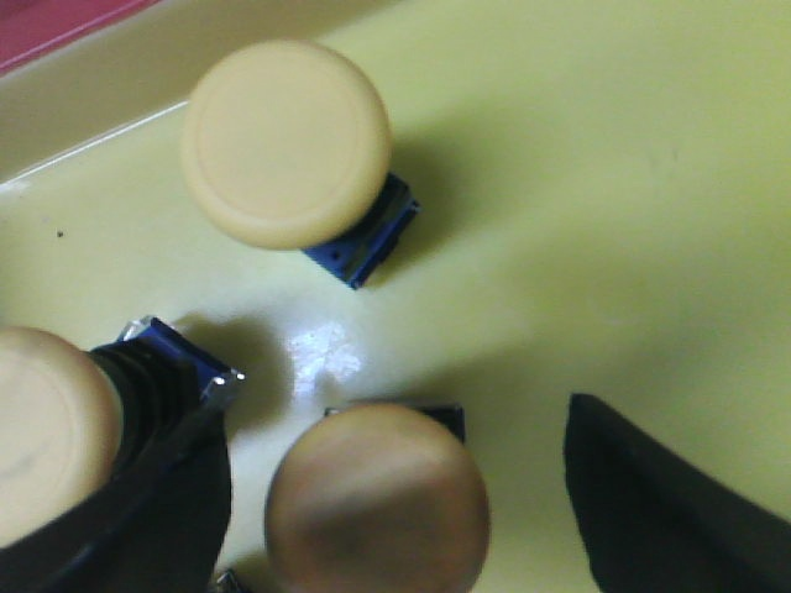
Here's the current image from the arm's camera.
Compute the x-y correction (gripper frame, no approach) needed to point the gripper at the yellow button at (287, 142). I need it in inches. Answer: It's 0.9 in left and 2.2 in up in the gripper's frame.
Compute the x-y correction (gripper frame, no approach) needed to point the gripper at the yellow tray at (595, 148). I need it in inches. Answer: To line the gripper up with the yellow tray at (595, 148) in its own frame, it should move 2.3 in right and 1.7 in up.
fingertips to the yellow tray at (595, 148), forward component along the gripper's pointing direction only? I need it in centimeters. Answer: That'd be 9.0 cm.
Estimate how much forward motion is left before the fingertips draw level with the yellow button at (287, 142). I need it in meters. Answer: About 0.015 m.
